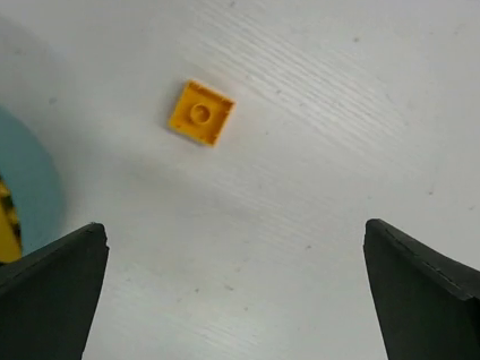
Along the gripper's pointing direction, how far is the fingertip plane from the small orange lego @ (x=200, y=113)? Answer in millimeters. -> 125 millimeters
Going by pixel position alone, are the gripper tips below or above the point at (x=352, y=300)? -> above
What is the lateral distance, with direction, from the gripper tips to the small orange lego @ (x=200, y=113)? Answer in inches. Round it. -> 1 inch left
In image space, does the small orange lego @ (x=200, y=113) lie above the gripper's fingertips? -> yes
